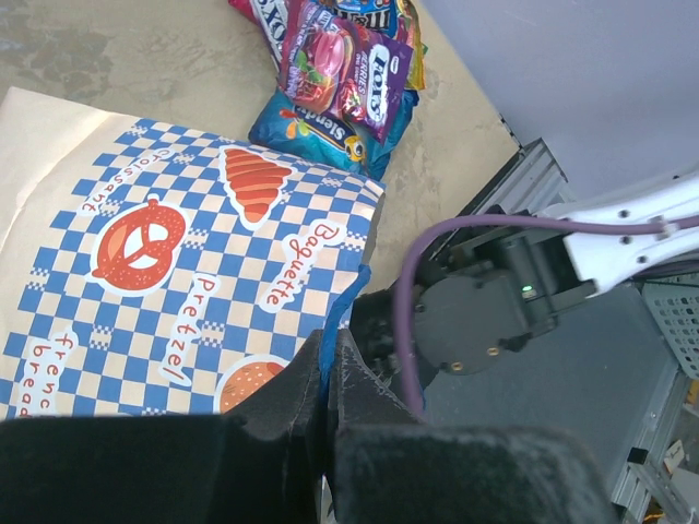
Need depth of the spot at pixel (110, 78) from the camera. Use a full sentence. Looking through the camera, the spot at pixel (110, 78) is about 45.8 centimeters away.
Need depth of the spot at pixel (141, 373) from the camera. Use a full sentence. Looking through the camera, the spot at pixel (141, 373) is about 20.7 centimeters away.
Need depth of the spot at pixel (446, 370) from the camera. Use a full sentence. Looking through the camera, the spot at pixel (446, 370) is about 23.6 centimeters away.
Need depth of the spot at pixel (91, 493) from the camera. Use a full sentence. Looking through the camera, the spot at pixel (91, 493) is about 2.9 centimeters away.
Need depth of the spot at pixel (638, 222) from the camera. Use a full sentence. Looking through the camera, the spot at pixel (638, 222) is about 28.1 centimeters away.
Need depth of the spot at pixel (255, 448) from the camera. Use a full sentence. Looking through the camera, the spot at pixel (255, 448) is about 4.2 centimeters away.
